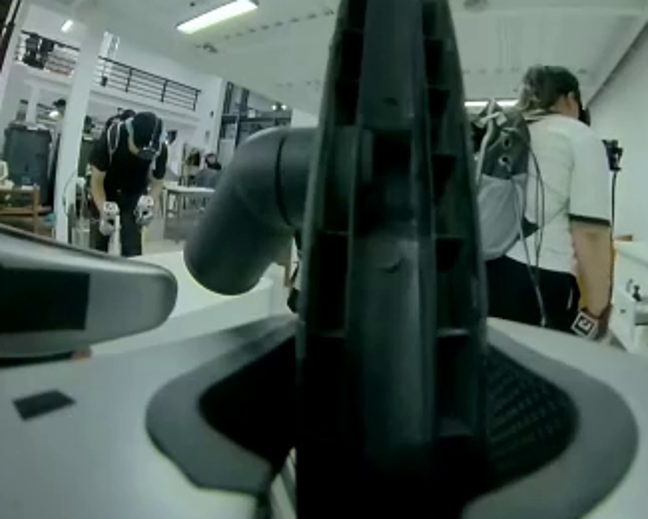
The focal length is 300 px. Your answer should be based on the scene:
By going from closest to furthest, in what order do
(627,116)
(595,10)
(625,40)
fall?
(595,10)
(625,40)
(627,116)

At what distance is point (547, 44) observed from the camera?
2186 millimetres

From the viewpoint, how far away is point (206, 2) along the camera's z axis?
8.254 ft

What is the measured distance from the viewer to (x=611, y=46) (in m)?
1.78

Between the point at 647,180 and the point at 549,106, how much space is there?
2.46 meters

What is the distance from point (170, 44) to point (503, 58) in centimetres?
481.0

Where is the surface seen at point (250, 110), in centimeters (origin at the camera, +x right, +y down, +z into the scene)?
(-142.5, -255.8, 499.7)

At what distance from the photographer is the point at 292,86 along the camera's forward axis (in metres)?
4.69

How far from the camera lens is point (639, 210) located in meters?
1.87

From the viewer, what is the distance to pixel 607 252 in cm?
51.6

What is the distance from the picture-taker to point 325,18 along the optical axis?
258.4 cm

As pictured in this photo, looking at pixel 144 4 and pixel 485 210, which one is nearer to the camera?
pixel 485 210

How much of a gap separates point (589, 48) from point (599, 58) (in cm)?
32.3

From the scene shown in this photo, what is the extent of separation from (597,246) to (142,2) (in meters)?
4.46

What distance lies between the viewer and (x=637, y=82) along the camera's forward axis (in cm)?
156.8

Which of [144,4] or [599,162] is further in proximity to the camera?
[144,4]

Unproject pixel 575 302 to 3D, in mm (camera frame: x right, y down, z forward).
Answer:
(580, 143, 585)
